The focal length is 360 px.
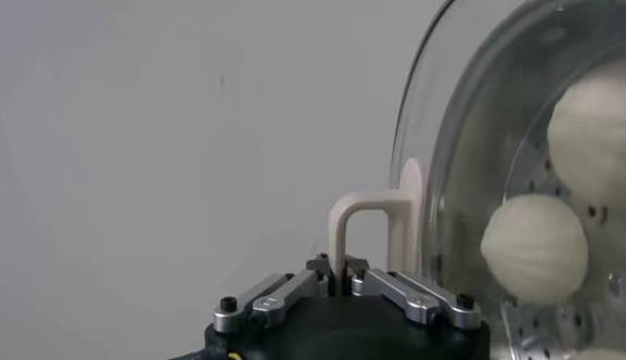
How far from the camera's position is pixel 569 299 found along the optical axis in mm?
237

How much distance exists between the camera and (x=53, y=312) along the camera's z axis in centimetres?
51.8

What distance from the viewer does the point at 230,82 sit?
488 millimetres

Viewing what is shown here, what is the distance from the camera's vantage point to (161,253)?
0.509 metres

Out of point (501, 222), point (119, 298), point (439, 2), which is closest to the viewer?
point (501, 222)

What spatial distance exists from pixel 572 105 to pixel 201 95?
423 millimetres

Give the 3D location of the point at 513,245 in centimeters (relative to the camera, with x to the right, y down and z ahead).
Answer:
(13.8, 4.5, 24.1)

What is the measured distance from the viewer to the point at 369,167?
0.497m

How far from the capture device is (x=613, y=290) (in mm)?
207

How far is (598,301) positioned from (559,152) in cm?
9.6

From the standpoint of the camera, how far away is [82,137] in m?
0.496

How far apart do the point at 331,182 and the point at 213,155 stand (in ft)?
0.554

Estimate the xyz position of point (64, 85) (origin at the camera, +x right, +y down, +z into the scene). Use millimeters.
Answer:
(-342, -131, 489)

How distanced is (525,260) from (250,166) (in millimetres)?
357

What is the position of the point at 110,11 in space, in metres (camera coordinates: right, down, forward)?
(-0.274, -0.228, 0.480)

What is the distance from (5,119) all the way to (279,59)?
389 mm

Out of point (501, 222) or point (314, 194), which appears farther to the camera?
point (314, 194)

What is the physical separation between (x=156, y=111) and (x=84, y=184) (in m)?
0.148

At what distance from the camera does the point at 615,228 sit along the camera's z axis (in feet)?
0.679

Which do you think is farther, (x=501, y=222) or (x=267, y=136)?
(x=267, y=136)

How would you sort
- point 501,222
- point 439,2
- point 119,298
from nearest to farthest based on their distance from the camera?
point 501,222, point 439,2, point 119,298

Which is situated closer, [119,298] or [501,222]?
[501,222]

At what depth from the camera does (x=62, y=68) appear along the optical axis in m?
0.488
